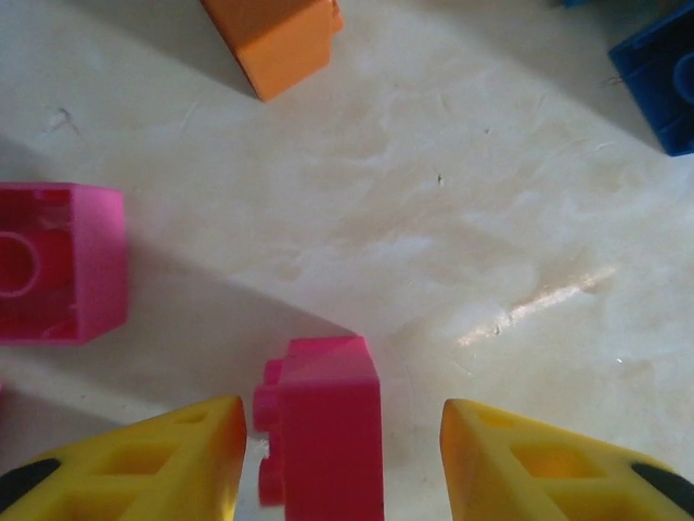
<question>Find the distance between pixel 556,101 and pixel 240,41. In centimeters, please. Round it.</question>
<answer>about 8 cm</answer>
<question>What depth would a depth sensor at the camera report for pixel 556,101, in centimeters? Round it.</question>
<answer>about 11 cm</answer>
<question>Does pixel 240,41 appear closer to the camera than pixel 72,145 in this picture?</question>
<answer>yes</answer>
<question>Let me know the depth of pixel 377,156. In centimeters, please. Round it.</question>
<answer>about 11 cm</answer>
<question>How far is pixel 107,224 to pixel 47,399, in centimeters? Round it.</question>
<answer>about 5 cm</answer>
<question>Work out how far pixel 377,156 is from pixel 72,145. In centimeters, please. Round it.</question>
<answer>about 7 cm</answer>
<question>Taking 8.6 cm as the threshold, is pixel 672,431 beyond it from the camera?</question>
<answer>yes</answer>
<question>14 cm — is pixel 107,224 closer than that to the camera?</question>
<answer>yes</answer>
